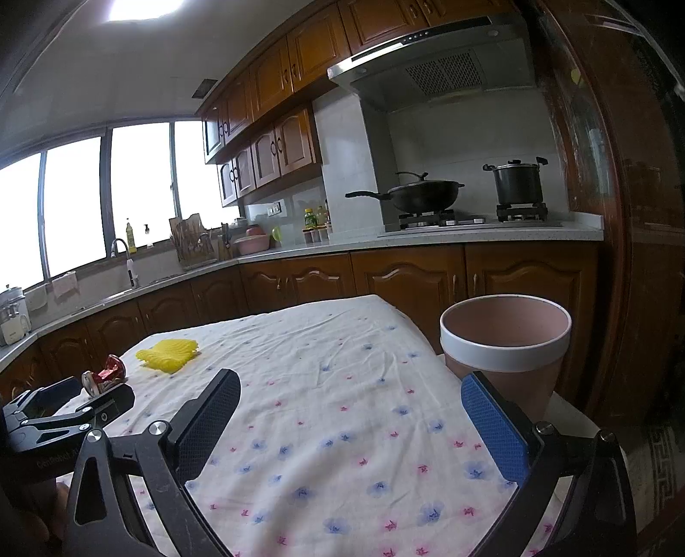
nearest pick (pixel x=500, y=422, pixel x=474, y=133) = pixel x=500, y=422
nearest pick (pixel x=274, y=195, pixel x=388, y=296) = pixel x=388, y=296
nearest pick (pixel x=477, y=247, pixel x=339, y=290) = pixel x=477, y=247
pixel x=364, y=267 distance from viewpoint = 1.06 m
